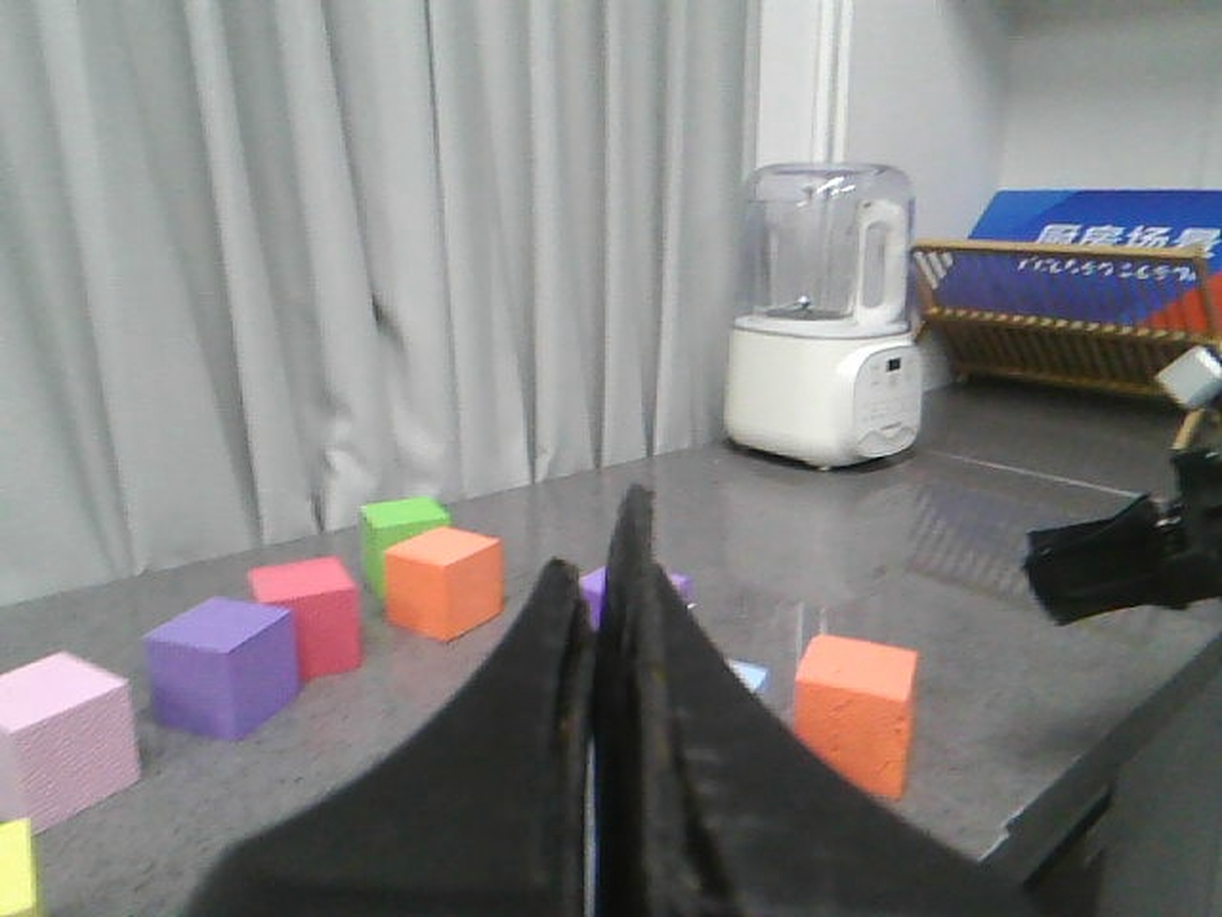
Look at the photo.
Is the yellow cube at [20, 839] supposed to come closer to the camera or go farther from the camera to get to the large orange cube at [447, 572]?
Farther.

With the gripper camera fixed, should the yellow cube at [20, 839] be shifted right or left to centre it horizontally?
Right.

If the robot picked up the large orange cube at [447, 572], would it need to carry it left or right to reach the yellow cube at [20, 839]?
Left.

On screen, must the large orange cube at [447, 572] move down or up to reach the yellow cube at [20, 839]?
Down.

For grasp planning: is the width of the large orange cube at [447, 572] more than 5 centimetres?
Yes.

